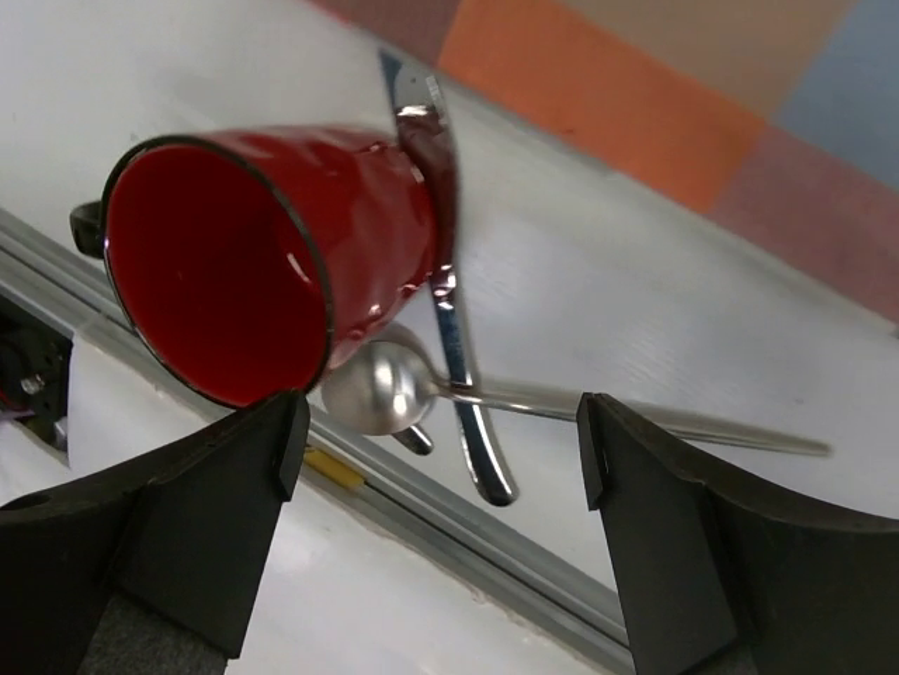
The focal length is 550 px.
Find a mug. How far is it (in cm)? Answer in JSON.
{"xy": [260, 249], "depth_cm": 23.0}
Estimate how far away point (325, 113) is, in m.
0.223
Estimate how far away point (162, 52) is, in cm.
23.5
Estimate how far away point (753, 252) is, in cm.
19.1
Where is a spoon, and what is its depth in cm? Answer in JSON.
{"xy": [382, 393], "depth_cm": 25.5}
